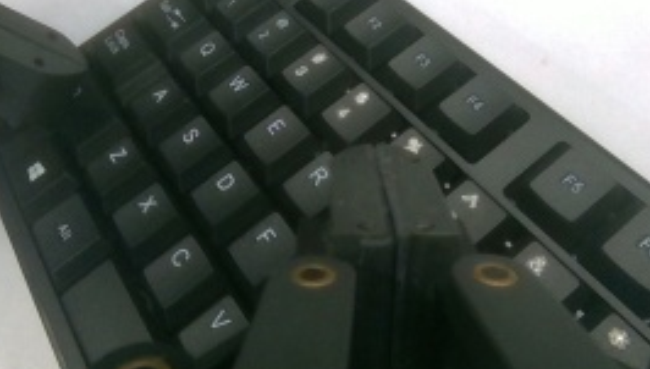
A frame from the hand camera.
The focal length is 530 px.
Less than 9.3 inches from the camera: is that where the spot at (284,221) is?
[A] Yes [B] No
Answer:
[A]
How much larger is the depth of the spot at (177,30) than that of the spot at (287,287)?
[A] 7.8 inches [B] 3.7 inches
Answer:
[B]
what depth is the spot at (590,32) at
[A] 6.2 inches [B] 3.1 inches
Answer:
[A]
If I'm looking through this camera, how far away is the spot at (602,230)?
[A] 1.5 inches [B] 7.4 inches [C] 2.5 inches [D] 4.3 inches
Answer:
[D]
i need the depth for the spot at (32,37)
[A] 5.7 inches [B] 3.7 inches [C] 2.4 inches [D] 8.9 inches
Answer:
[A]
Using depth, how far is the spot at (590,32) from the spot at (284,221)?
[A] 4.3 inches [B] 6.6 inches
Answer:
[A]
